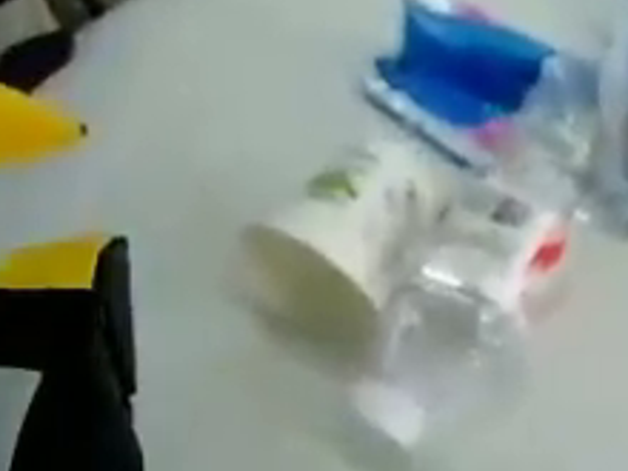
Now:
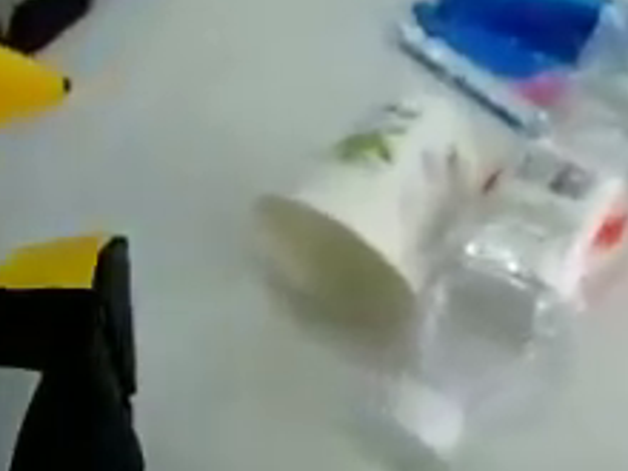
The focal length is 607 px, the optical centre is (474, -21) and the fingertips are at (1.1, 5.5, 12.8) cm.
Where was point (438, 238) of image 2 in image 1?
[397, 261]
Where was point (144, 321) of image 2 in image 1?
[142, 323]
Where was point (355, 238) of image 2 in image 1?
[326, 262]
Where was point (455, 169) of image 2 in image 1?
[412, 203]
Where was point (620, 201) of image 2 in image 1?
[556, 230]
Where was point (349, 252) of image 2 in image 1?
[321, 275]
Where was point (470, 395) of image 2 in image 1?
[427, 398]
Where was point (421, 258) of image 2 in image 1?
[383, 279]
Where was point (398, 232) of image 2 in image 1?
[362, 257]
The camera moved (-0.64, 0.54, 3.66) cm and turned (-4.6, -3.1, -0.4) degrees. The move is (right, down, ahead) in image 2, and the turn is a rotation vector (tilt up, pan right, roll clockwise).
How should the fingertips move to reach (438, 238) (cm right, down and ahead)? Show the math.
Same point in image 1: (397, 261)
Lens distortion: too large to triangulate
Depth by eye ≈ 19.8 cm
Right of the camera ≈ -1.3 cm
Down from the camera ≈ 9.1 cm
From the fingertips = (right, down, depth) - fingertips = (-1.3, 9.1, 19.8) - (1.1, 5.5, 12.8) = (-2.4, 3.6, 7.0) cm
Is that point where the fingertips would close? no
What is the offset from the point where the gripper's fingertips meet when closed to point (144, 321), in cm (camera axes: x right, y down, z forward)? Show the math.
Same point in image 1: (142, 323)
Lens distortion: too large to triangulate
Depth by eye ≈ 21.8 cm
Right of the camera ≈ -15.4 cm
Down from the camera ≈ 15.9 cm
From the fingertips = (right, down, depth) - fingertips = (-15.4, 15.9, 21.8) - (1.1, 5.5, 12.8) = (-16.5, 10.4, 9.0) cm
Is that point where the fingertips would close? no
